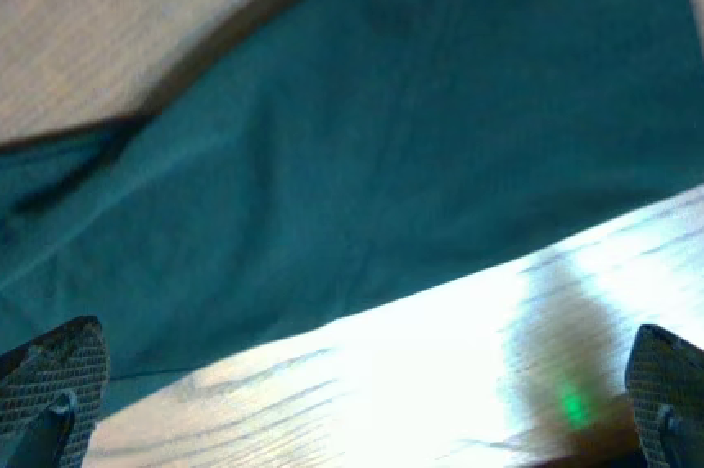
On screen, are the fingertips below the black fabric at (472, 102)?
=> Yes.
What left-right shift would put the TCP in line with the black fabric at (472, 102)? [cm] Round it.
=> Right 4 cm.
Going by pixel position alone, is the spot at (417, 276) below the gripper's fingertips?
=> No.
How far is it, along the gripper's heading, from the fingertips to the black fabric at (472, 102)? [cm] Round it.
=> Roughly 13 cm.
